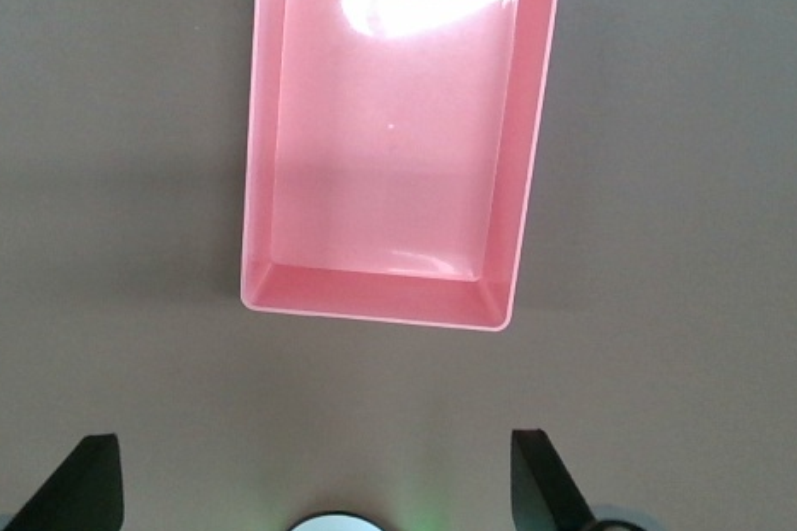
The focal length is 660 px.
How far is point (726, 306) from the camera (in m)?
0.682
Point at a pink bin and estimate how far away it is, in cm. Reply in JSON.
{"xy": [403, 53], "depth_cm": 63.1}
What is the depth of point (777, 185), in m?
0.652
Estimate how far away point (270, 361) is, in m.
0.707
